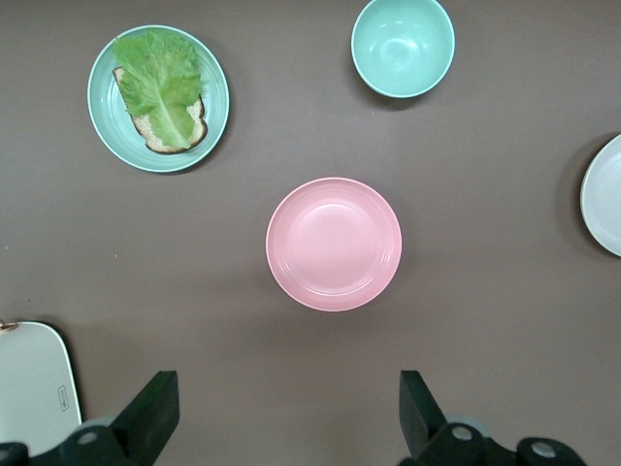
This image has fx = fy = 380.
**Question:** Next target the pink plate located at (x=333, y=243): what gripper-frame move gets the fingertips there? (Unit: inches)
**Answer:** Shift 1.6 inches to the right, 0.7 inches up and 16.1 inches forward.

